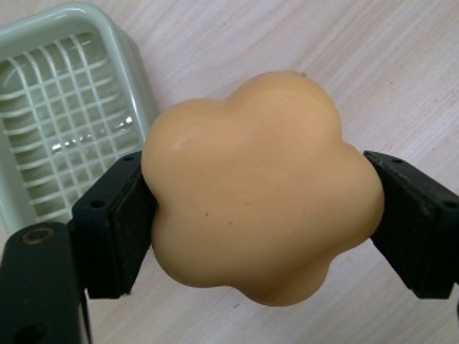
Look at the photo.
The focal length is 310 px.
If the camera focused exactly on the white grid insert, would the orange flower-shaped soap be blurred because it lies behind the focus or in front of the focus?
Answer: in front of the focus
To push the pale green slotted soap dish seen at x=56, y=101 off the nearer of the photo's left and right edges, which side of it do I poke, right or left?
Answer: right
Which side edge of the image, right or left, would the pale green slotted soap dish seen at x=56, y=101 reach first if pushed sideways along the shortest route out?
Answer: left
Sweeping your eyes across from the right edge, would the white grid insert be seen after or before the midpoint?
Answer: after
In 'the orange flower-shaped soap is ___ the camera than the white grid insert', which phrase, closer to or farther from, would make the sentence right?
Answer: closer to
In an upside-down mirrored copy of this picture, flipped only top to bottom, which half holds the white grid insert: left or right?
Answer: left
